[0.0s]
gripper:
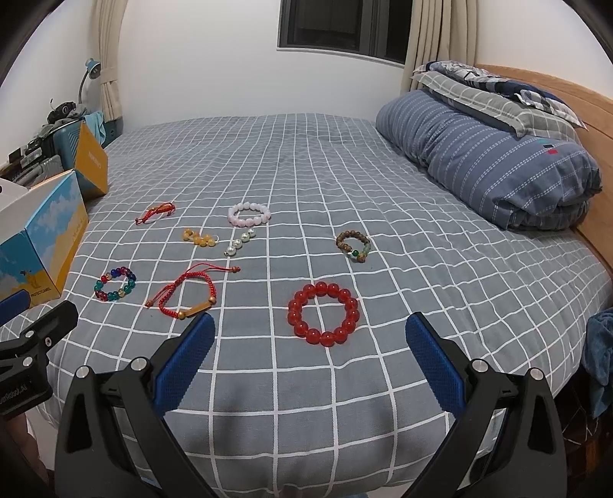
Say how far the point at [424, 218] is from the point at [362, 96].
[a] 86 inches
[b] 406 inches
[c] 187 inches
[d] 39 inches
d
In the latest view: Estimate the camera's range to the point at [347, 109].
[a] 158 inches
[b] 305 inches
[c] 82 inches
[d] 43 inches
d
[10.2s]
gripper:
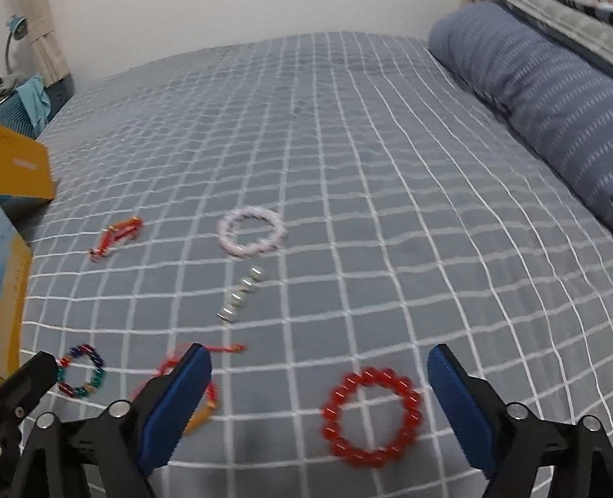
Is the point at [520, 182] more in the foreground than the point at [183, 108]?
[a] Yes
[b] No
a
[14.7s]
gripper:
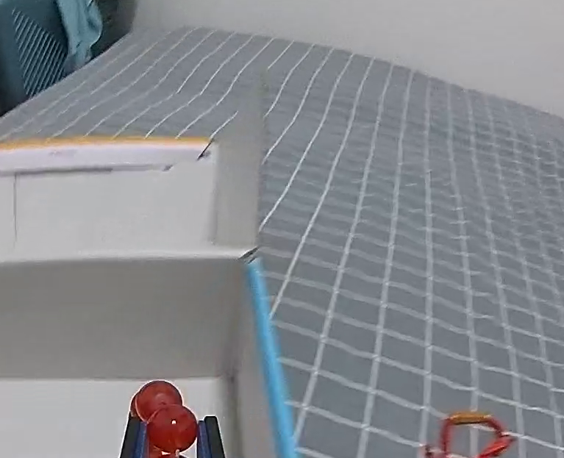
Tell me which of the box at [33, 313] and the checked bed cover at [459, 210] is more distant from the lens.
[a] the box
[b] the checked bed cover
b
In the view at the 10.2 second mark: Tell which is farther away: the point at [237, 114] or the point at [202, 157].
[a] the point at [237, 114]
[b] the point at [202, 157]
a
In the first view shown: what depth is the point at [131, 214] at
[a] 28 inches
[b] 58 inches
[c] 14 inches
c
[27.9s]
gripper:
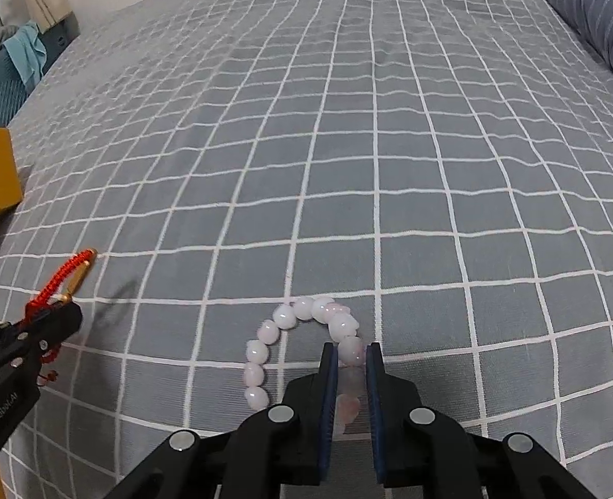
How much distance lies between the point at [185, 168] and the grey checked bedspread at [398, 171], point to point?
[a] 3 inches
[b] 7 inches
b
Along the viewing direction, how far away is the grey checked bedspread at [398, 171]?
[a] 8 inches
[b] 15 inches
a
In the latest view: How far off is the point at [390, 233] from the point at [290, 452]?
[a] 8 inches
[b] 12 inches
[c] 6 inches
c
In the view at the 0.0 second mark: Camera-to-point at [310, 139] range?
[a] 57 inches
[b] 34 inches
b
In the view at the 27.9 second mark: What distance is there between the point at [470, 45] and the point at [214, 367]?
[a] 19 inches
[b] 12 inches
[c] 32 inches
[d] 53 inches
a
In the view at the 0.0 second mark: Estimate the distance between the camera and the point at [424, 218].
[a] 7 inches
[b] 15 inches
b
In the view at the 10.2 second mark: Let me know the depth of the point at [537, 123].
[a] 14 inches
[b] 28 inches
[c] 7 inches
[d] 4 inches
a
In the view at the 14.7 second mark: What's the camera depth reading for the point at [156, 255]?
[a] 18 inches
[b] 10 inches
b
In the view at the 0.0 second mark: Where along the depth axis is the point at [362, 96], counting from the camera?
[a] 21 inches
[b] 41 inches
b
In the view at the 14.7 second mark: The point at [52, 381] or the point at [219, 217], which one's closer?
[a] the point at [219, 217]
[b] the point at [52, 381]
b
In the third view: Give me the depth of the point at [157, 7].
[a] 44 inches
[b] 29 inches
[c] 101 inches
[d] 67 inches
a
